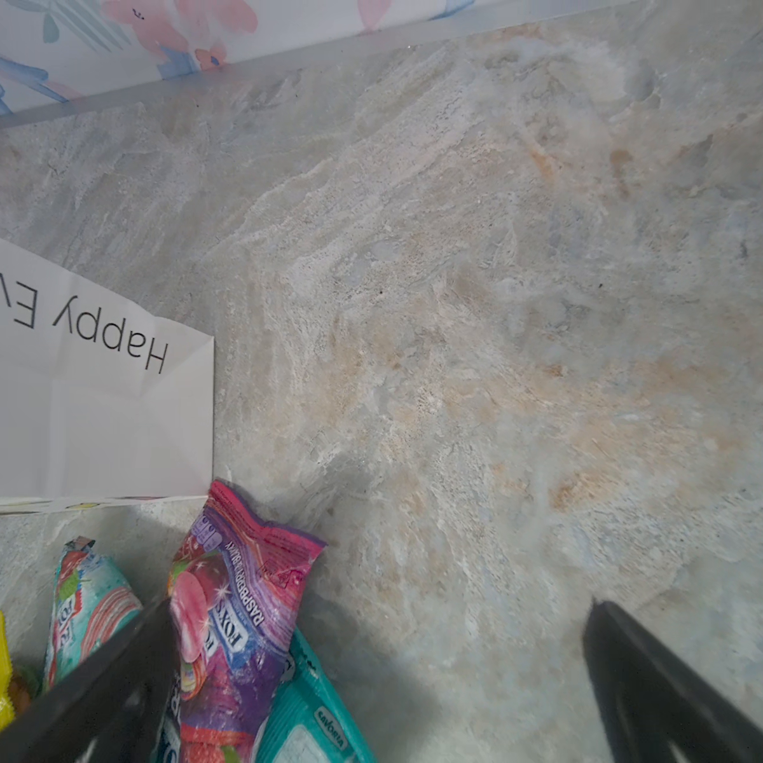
In the camera picture, the vertical way to aim at the teal snack near (311, 732) is down.
To be in line with the teal snack near (311, 732), the fingertips should slide 0.04 m to the left.
The forward offset of the teal snack near (311, 732) from the gripper's fingertips along the gripper's pointing direction is 0.05 m.
